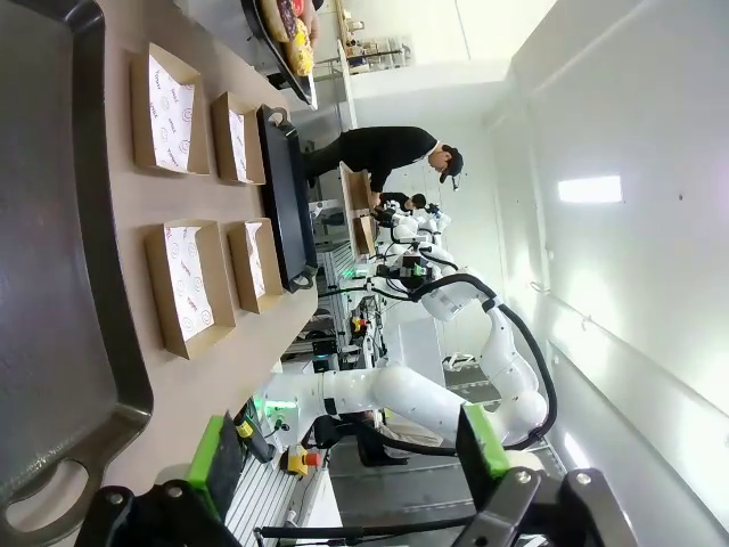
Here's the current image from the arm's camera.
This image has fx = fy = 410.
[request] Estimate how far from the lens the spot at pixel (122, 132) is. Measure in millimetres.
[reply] About 366 mm.
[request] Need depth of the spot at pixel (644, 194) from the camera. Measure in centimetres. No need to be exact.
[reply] About 206 cm.
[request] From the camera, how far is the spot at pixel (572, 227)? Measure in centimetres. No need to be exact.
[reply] About 306 cm.
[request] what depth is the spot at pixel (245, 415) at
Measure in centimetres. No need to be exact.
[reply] About 83 cm.
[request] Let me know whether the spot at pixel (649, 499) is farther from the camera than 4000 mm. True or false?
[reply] False.
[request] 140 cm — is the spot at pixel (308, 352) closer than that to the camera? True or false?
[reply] False.
